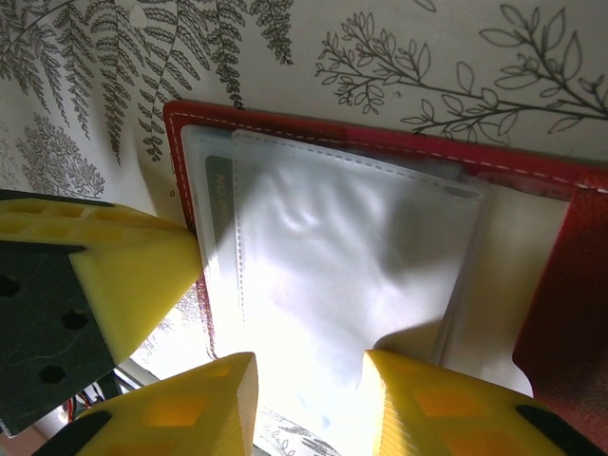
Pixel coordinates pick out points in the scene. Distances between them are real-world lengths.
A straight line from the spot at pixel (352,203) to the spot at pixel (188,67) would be 59 mm long.
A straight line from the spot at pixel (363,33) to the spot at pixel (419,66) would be 13 mm long.
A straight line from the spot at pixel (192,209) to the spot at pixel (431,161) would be 77 mm long.
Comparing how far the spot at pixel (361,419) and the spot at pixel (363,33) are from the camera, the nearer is the spot at pixel (363,33).
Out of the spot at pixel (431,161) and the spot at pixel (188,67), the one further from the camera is the spot at pixel (188,67).
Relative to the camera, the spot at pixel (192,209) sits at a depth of 119 mm.
